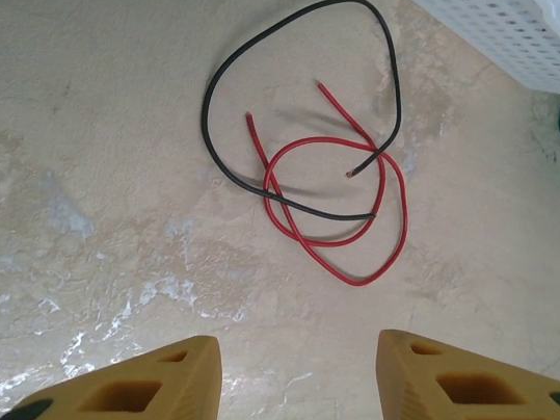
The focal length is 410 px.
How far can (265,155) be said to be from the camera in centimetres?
23.5

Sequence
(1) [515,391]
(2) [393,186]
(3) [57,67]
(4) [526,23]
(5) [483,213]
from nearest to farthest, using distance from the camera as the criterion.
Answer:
(1) [515,391] < (3) [57,67] < (4) [526,23] < (2) [393,186] < (5) [483,213]

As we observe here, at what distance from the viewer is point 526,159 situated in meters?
0.38

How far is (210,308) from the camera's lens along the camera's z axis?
228mm

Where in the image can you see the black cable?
(205, 123)

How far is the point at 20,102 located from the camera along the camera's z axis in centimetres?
17.3

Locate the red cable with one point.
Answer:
[358,281]

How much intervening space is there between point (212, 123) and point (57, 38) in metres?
0.08

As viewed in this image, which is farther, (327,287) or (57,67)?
(327,287)

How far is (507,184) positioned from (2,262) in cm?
38.2

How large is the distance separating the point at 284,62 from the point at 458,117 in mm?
165

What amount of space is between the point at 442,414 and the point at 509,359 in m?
0.42

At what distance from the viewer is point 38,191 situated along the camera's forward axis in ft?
0.59

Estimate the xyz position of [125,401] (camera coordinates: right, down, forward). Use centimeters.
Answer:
(-2.8, 3.5, 7.5)

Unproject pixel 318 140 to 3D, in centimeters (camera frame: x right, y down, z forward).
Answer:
(2.4, -4.3, 25.0)

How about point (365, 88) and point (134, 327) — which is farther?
point (365, 88)

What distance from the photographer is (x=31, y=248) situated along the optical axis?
181 millimetres

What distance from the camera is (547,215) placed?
408 millimetres

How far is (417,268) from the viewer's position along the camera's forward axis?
1.028 ft
